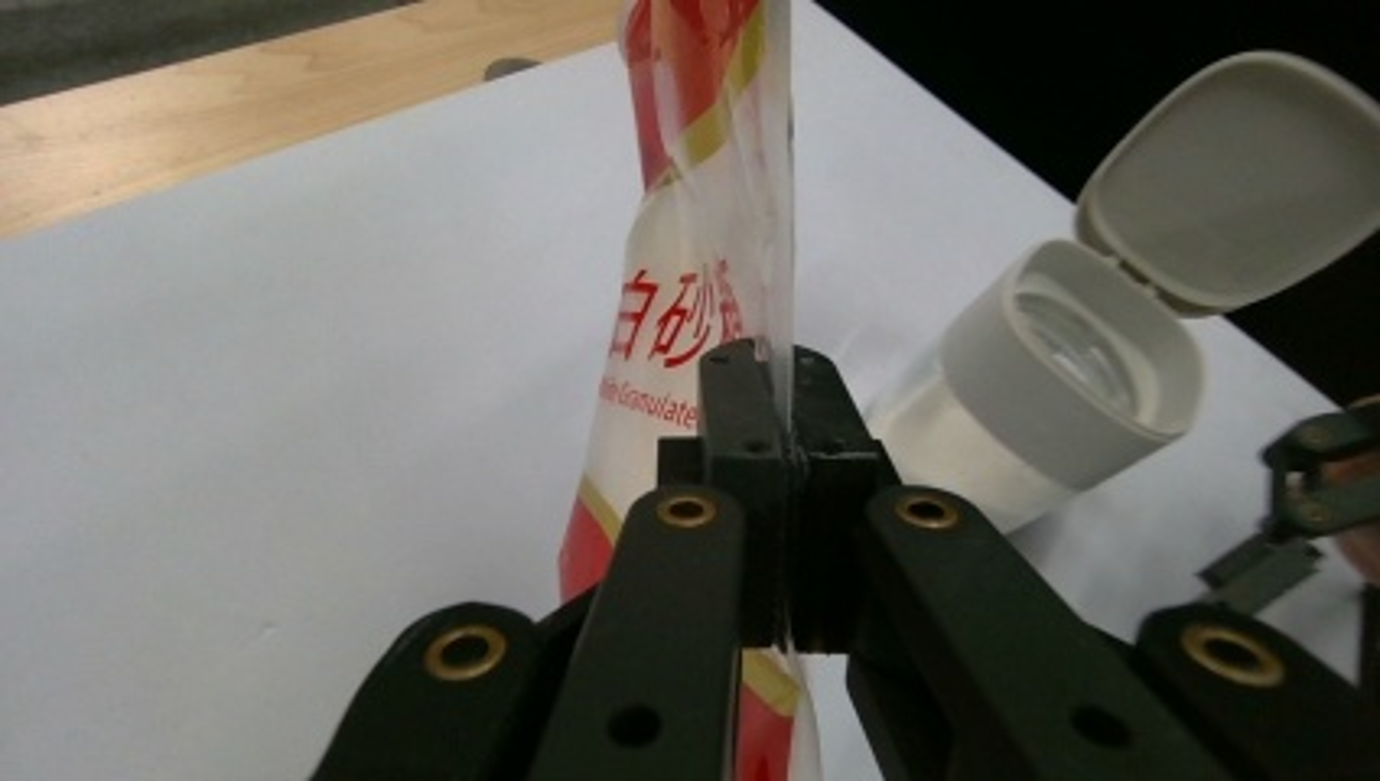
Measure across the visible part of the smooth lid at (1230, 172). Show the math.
Physical size ≈ 7.5 cm
Edge pixels: (1159, 106), (1326, 262)
Apparent size = √((1326 - 1159)² + (262 - 106)²) = 229 px
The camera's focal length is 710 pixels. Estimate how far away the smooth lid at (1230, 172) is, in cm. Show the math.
Distance from the camera = focal length · physical size / apparent size = 710 · 7.5 / 229 = 23.3 cm
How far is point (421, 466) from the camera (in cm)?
23.9
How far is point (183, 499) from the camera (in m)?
0.21
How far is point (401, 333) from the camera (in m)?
0.26
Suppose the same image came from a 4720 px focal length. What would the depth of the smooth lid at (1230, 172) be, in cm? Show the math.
Distance from the camera = focal length · physical size / apparent size = 4720 · 7.5 / 229 = 154.6 cm
